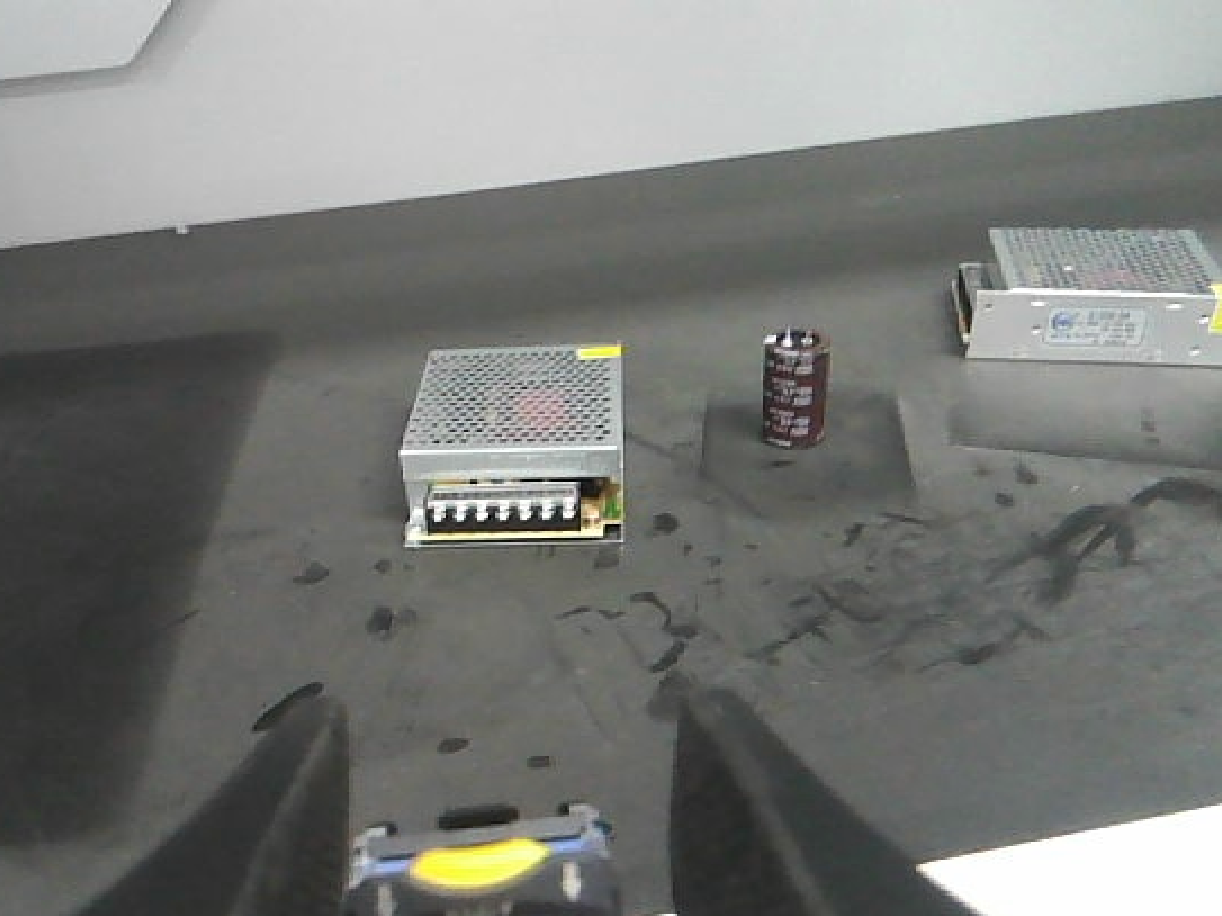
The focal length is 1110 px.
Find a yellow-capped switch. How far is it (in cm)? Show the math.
Position in the image: (478, 867)
Edge pixels: (410, 875), (546, 858)
Size in the image = sqrt((546 - 410)^2 + (875 - 858)^2) = 137 px
Real size ≈ 1.4 cm
Depth = focal length * real size / size in the image = 1110 * 1.4 / 137 = 11.3 cm
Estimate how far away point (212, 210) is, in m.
0.908
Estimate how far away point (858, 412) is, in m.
0.562
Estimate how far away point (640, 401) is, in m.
0.591
